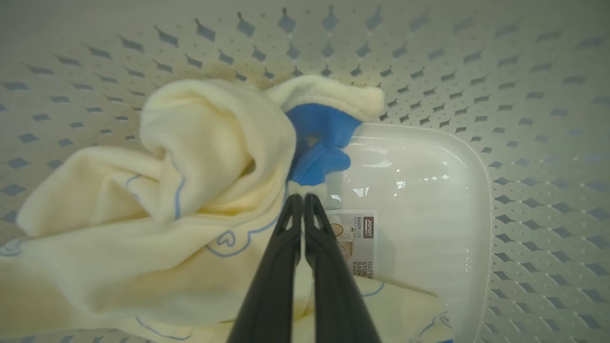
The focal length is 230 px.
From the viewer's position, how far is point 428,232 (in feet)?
0.526

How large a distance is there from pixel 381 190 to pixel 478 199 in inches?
2.33

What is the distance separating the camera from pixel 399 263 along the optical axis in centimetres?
16.4

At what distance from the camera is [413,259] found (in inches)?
6.43

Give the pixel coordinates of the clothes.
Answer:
[142, 229]

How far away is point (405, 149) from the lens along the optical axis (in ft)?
0.498

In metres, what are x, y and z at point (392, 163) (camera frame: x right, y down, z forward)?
(0.058, -0.002, 0.155)

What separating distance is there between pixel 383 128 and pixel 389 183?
0.126ft

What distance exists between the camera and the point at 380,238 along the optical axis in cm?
16.3

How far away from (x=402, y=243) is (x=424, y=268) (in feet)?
0.079

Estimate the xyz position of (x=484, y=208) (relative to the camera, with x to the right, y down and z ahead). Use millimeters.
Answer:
(113, 26, 146)

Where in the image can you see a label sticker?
[357, 243]

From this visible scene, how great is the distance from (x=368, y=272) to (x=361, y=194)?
56 mm

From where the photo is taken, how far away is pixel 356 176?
158 mm

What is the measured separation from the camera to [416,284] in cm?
16.5

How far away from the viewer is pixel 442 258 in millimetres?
161
